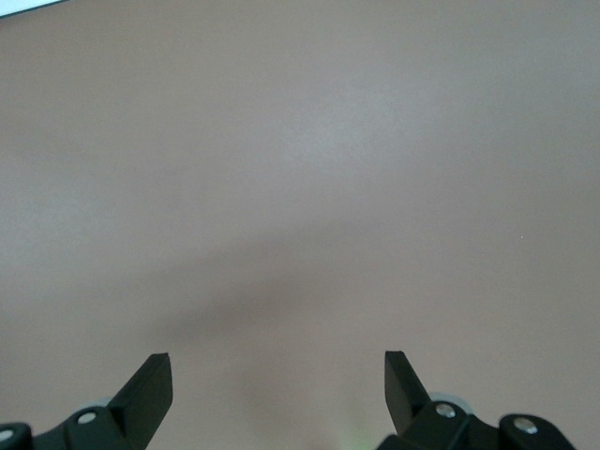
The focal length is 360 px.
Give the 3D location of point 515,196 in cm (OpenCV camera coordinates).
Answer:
(37.8, -5.3, 63.9)

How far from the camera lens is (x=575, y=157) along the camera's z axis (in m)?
0.628

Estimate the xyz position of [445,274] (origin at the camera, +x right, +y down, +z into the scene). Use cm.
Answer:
(26.2, 8.7, 66.1)

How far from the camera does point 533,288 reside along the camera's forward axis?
0.661 m

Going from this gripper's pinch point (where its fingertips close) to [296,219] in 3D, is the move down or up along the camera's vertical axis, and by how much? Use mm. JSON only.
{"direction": "up", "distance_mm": 72}

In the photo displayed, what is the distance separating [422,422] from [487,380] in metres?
0.702

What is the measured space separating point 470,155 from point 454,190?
6.7 centimetres

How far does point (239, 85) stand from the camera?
24.41 inches

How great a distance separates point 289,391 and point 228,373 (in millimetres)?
122

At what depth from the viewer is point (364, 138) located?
24.90 inches

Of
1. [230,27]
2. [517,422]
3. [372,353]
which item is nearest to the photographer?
[517,422]

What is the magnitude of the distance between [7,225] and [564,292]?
1030 mm

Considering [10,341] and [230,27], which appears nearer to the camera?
[230,27]

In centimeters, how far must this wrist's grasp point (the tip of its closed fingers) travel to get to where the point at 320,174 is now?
50.5

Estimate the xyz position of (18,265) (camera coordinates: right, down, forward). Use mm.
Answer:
(-529, 73, 669)

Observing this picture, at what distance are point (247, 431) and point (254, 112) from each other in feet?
2.004

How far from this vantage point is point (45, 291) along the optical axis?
67.5cm

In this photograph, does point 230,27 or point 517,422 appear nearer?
point 517,422

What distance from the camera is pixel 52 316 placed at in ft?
2.238

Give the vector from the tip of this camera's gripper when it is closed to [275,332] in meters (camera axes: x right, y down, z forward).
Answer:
(-0.040, 0.139, 0.518)

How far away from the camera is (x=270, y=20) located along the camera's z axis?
23.78 inches

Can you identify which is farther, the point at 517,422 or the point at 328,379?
the point at 328,379

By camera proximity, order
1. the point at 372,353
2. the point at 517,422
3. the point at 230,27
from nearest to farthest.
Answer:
the point at 517,422, the point at 230,27, the point at 372,353

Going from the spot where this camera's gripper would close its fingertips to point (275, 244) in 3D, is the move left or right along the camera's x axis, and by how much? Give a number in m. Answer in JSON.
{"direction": "left", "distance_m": 0.038}

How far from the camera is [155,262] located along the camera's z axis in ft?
2.187

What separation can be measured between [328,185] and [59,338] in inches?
23.19

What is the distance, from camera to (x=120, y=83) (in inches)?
24.46
